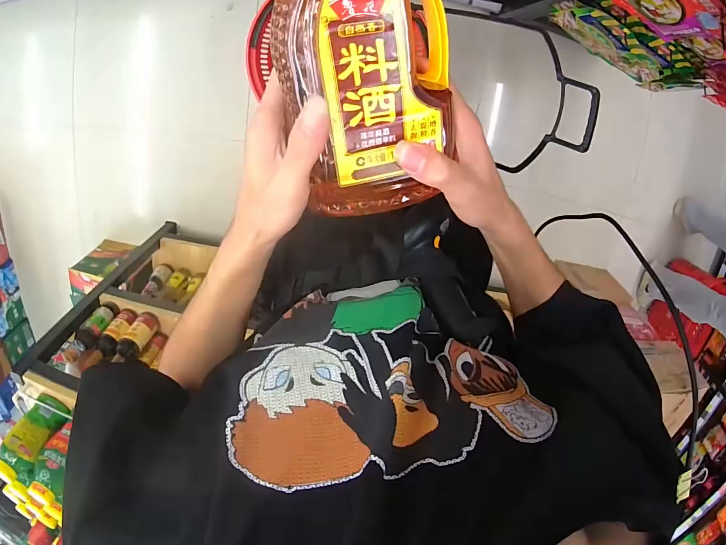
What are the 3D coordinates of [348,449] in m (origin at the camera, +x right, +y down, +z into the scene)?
(-0.005, 0.103, 0.215)

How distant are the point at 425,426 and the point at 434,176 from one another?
0.512ft

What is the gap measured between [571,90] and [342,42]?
1249mm

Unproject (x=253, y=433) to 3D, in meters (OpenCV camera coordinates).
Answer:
(-0.064, 0.102, 0.225)

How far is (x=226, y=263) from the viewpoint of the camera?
29.7cm

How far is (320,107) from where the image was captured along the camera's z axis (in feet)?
0.643

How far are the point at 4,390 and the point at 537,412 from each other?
2.341m

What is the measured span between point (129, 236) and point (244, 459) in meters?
1.496

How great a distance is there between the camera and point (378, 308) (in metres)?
0.317

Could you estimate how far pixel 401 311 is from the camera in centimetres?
31.1

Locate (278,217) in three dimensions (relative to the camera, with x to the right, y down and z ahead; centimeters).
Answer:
(-5.6, -3.6, 25.5)

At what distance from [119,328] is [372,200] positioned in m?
0.883

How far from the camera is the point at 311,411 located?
0.786 feet

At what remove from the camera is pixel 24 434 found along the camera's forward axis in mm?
532

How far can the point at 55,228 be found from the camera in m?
1.325

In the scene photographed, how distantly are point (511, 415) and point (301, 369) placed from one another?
0.504ft

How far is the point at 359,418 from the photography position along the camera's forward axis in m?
0.234

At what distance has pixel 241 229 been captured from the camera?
0.928 feet
